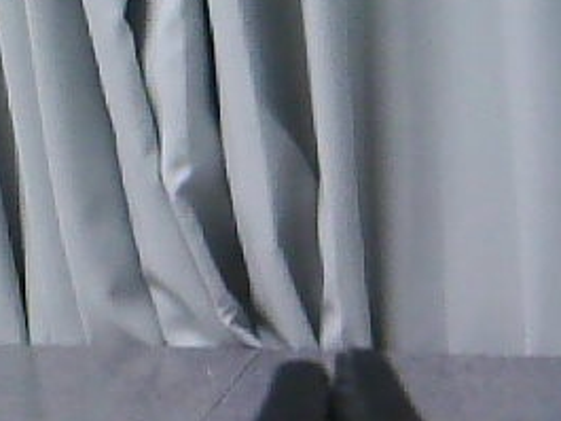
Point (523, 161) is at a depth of 71.1 cm.
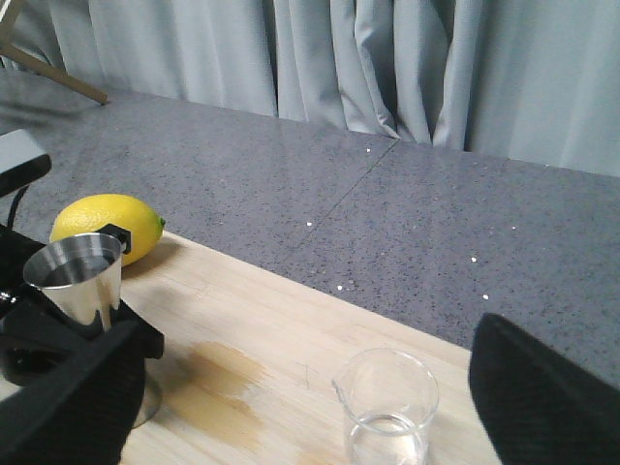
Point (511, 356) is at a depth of 9.3 cm.
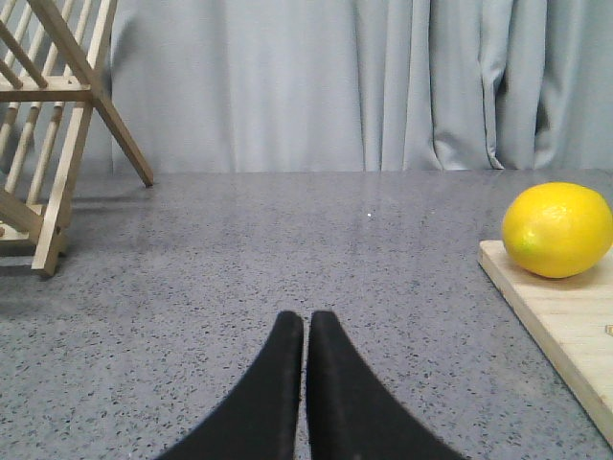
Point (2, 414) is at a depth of 24.0 cm.
